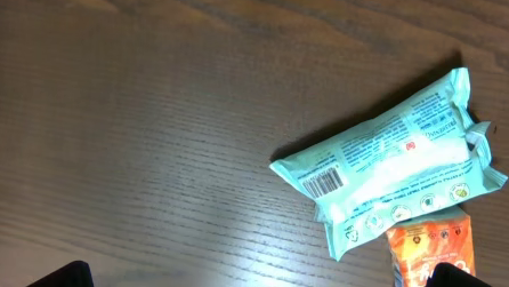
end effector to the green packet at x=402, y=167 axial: 0.131 m
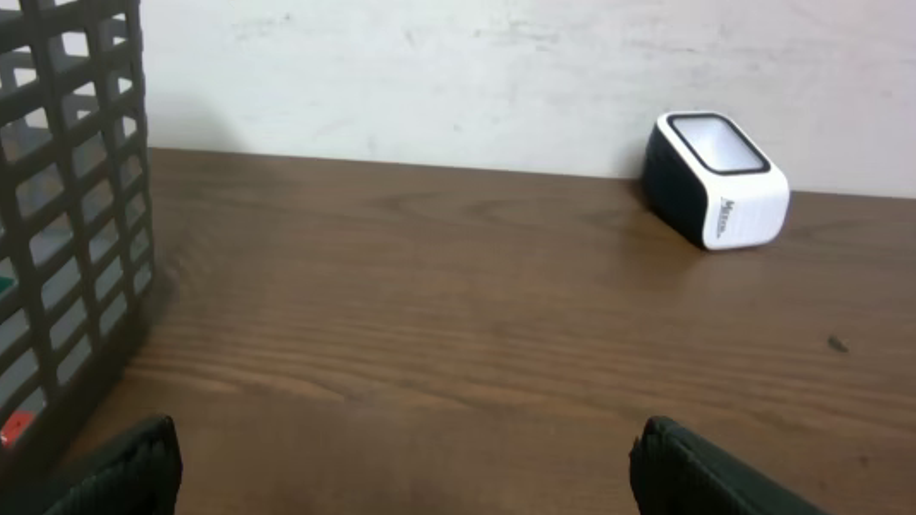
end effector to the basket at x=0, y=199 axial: 0.127 m
